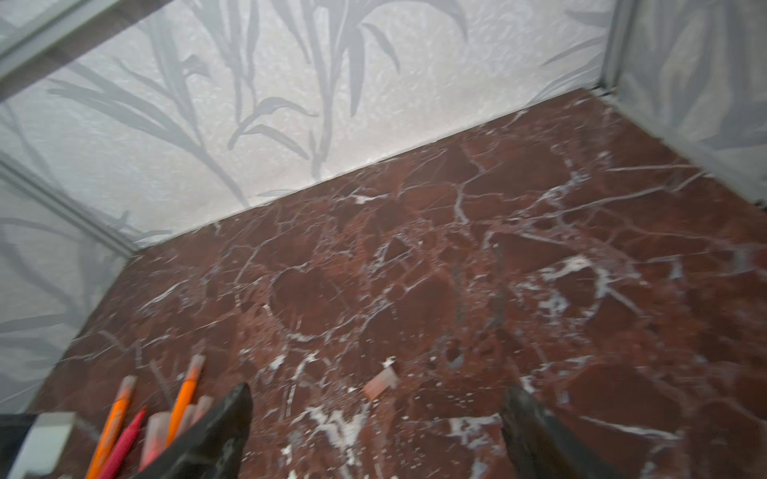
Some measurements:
The orange pen @ x=198, y=360 closer than 8.3 inches to the fingertips?
A: No B: Yes
A

